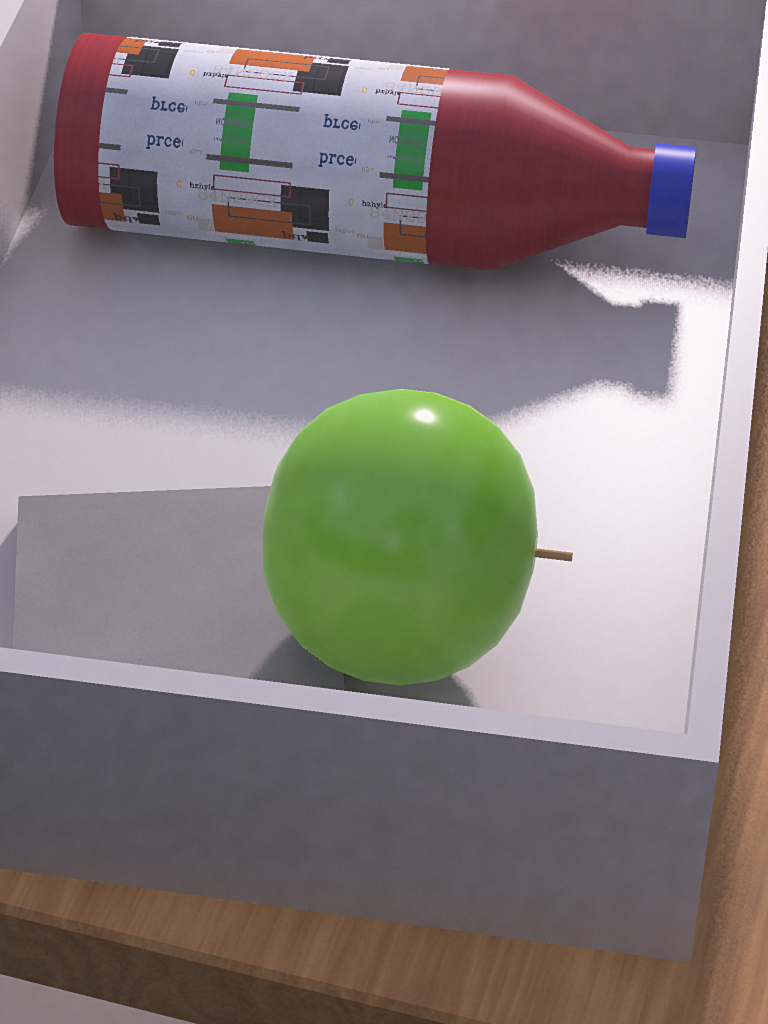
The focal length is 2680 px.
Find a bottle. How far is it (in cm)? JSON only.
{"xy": [344, 156], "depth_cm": 86.1}
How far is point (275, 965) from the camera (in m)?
0.68
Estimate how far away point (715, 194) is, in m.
0.94
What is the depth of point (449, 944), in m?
0.69
